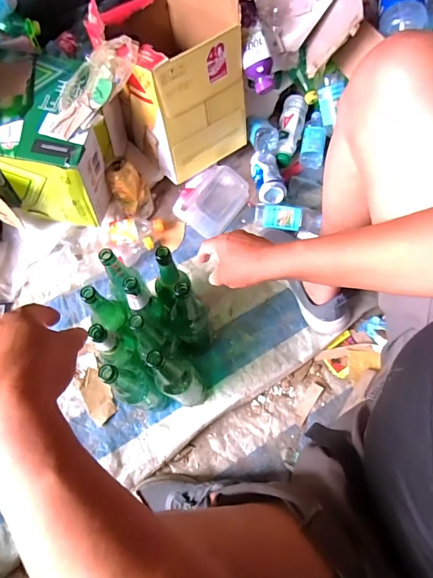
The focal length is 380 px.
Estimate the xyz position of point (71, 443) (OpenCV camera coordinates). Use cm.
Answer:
(-9.4, 10.0, 24.4)

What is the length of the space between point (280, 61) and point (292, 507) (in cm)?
88.3

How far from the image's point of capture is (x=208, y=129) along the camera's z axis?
2.809 feet

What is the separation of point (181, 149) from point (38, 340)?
66.0 centimetres

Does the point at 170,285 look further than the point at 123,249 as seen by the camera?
No

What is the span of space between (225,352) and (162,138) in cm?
47.4

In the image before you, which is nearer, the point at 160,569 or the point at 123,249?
the point at 160,569

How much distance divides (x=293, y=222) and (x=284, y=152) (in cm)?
20.9

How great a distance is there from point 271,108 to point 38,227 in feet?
2.220

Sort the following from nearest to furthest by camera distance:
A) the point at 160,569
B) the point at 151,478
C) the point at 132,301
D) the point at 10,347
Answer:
the point at 160,569
the point at 10,347
the point at 132,301
the point at 151,478

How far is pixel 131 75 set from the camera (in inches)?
29.58

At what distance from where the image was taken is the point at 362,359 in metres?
0.802

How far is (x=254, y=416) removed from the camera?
2.532 ft

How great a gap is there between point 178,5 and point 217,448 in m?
0.956

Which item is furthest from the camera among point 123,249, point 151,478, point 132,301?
point 123,249

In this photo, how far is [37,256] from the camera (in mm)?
918

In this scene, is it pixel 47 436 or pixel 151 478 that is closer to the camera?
pixel 47 436

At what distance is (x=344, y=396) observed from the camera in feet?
2.605

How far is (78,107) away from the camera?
0.719 metres

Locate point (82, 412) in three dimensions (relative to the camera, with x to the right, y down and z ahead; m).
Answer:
(-0.272, 0.251, 0.766)

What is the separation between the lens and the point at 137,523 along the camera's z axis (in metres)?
0.234

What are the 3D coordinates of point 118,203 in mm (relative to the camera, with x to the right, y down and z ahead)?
(-239, -209, 933)

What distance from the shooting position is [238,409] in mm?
773
